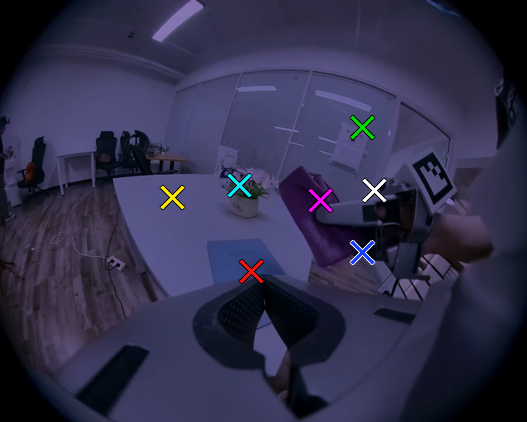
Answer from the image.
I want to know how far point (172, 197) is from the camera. 0.452 m
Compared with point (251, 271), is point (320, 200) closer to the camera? Yes
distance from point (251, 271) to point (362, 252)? 0.208 m
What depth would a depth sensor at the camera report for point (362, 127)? 0.952 m
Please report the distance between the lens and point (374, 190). 1.050 m
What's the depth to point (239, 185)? 0.432 m
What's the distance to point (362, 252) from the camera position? 0.163 m
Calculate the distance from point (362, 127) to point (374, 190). 0.690 m
